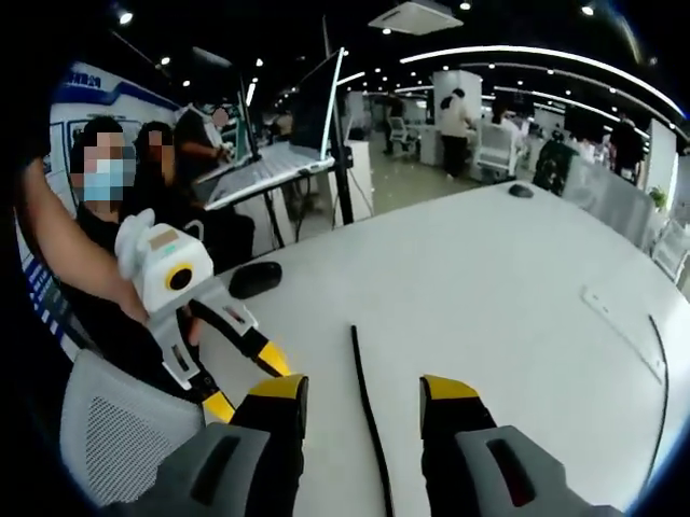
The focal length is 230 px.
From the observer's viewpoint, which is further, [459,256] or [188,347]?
[459,256]

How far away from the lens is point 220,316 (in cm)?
17.8

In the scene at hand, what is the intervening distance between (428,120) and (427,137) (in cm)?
132.6

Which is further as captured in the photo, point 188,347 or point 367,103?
point 367,103

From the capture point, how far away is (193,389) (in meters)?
0.135

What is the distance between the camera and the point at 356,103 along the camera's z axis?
4.244 metres

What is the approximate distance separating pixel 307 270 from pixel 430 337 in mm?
231

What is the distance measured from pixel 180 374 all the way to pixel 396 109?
553.3cm

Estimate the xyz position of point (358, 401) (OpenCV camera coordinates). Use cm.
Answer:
(0.3, 13.7, 20.7)

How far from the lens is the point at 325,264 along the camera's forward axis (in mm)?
396

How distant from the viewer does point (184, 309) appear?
0.181 meters

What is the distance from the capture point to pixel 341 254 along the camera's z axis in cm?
41.5

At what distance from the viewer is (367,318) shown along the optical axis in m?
0.295

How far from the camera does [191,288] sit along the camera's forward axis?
155 mm

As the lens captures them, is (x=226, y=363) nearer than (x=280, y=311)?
Yes

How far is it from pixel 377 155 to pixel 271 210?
3.621m

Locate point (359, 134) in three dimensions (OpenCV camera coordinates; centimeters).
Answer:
(9.9, -308.7, 460.0)

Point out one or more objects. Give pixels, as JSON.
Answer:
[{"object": "cable", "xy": [363, 400]}]
